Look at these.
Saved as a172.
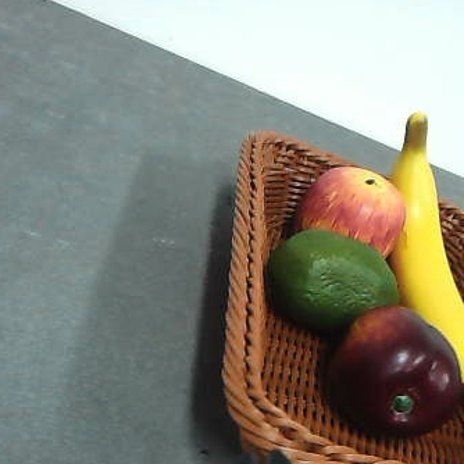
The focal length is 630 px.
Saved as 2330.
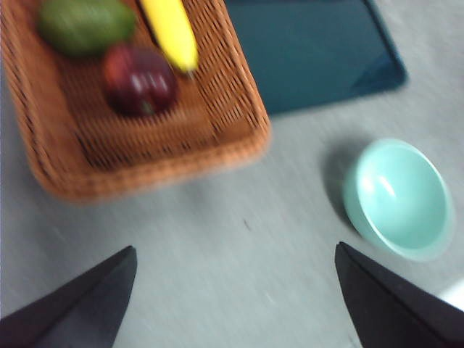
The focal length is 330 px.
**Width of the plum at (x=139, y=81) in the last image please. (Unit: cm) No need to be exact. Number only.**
6

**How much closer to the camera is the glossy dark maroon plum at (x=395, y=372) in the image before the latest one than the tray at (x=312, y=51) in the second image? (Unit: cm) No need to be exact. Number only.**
14

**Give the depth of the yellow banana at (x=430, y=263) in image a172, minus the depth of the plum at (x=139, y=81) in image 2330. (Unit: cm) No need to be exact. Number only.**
14

